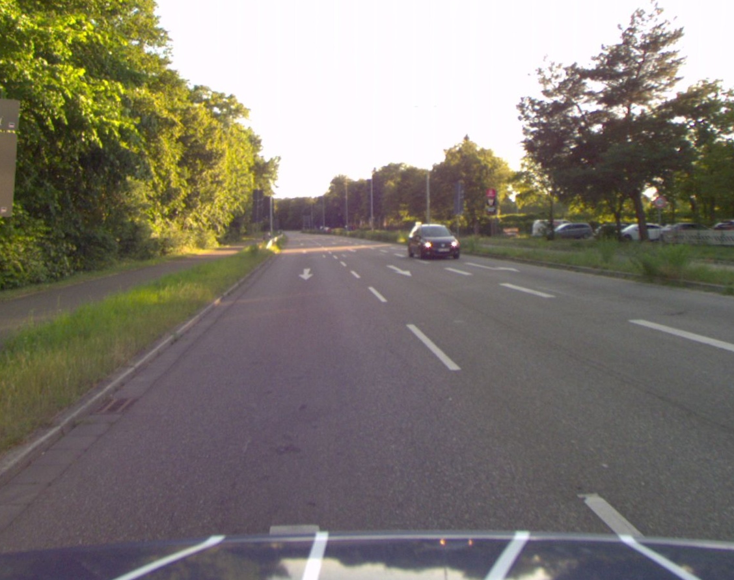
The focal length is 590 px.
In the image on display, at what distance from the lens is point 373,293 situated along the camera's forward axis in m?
14.6

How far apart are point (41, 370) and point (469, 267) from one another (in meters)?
17.4

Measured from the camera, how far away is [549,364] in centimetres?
719

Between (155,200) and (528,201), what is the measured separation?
37559 mm

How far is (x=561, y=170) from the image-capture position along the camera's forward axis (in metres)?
41.1

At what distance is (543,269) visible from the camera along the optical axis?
20.4 m

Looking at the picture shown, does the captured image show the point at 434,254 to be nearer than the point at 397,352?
No

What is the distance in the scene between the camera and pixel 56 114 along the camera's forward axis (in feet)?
36.8

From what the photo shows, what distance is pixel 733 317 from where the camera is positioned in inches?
396

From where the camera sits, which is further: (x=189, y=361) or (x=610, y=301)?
(x=610, y=301)

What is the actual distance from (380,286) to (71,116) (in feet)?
28.5

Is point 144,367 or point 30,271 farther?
point 30,271

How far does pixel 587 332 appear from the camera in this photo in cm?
911

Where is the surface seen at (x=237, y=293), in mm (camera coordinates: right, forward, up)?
(-3546, 15719, -62)

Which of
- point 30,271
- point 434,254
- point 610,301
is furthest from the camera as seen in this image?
point 434,254

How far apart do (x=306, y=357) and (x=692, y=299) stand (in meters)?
8.54

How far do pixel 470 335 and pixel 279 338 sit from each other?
2.90 m

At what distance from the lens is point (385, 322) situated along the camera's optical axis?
10366 mm

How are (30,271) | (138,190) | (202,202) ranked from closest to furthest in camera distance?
(30,271)
(138,190)
(202,202)

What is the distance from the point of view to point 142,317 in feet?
32.6

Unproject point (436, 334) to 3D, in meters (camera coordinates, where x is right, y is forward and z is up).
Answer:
(1.01, 9.15, -0.65)

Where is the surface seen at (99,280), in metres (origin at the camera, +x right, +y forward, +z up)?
(-8.30, 17.68, 0.32)

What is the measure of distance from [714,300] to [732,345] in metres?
4.55
